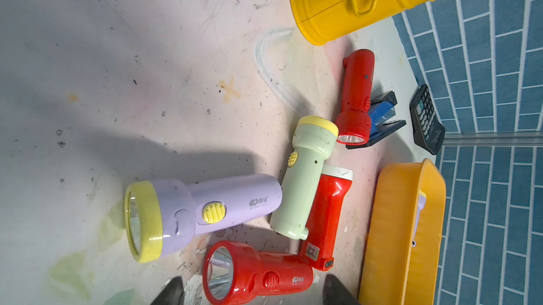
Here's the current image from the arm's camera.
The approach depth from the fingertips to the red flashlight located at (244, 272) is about 4.6 centimeters.
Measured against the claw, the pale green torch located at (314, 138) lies right.
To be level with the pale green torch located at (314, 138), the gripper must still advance 14.5 centimeters.
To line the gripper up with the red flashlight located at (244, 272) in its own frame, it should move 0.7 centimeters to the left and 5.9 centimeters down.
